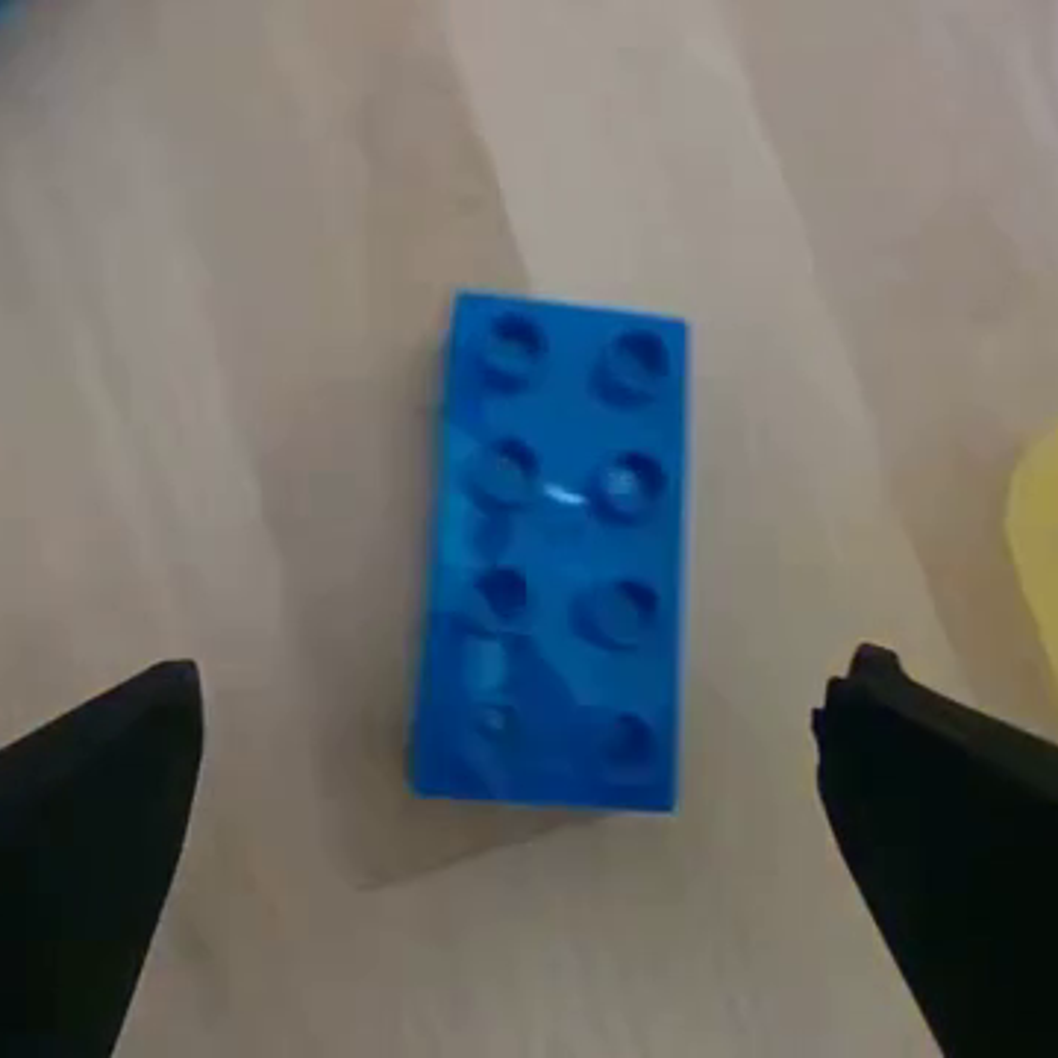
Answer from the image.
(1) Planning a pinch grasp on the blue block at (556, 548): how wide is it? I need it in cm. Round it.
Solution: 3 centimetres or so.
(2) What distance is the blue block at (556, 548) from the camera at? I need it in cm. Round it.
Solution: Approximately 11 centimetres.
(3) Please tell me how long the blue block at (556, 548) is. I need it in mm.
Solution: Estimated 59 millimetres.
